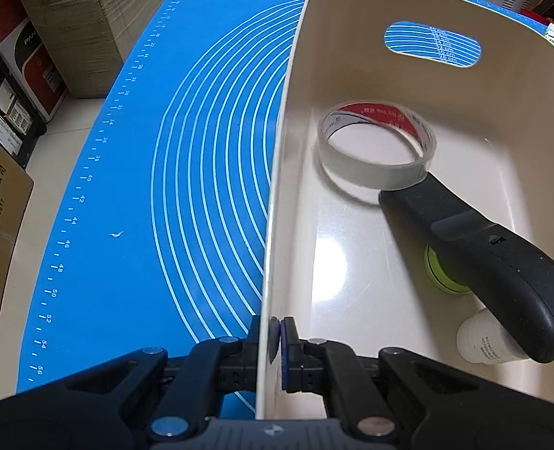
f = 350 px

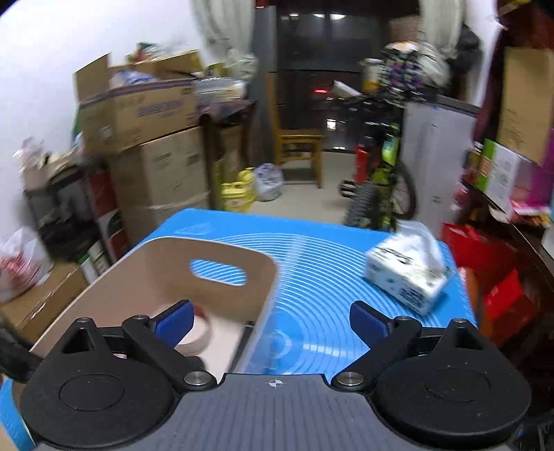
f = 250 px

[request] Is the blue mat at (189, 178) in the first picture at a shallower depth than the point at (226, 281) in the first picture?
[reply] no
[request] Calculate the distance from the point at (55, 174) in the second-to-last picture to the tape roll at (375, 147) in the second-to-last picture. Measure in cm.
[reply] approximately 90 centimeters
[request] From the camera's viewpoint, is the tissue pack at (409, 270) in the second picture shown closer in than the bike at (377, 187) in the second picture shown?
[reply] yes
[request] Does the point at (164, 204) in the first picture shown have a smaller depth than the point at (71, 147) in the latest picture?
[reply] yes
